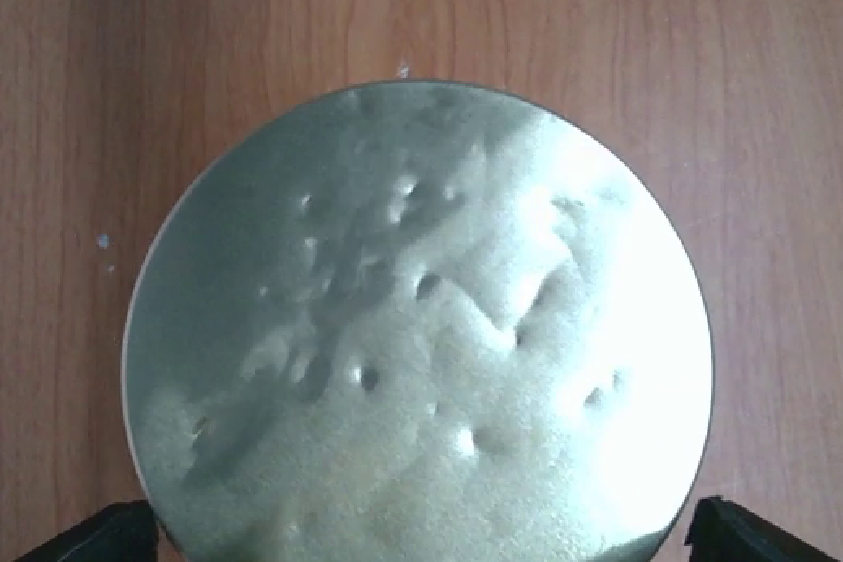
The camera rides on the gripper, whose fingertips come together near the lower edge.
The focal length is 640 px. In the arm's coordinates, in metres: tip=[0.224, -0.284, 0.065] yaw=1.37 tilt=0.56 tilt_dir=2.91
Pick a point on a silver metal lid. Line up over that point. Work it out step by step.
Silver metal lid: at (416, 359)
Spot straight below the gripper: (424, 544)
Gap right in the picture ≈ -0.001 m
Gap up in the picture ≈ 0.026 m
Picture right, in the arm's axes = (cos(yaw), sin(yaw)) = (cos(1.37), sin(1.37)) = (0.199, 0.980)
Picture up, in the arm's axes = (-sin(yaw), cos(yaw)) = (-0.980, 0.199)
Move = gap right * picture right + gap up * picture up = -0.001 * (0.199, 0.980) + 0.026 * (-0.980, 0.199) = (-0.026, 0.004) m
New position = tip + move = (0.224, -0.284) + (-0.026, 0.004) = (0.198, -0.280) m
Distance to move = sqrt((-0.026)^2 + 0.004^2) = 0.026 m
Lined up already (within 0.02 m)? 0.026 >= 0.02, so no
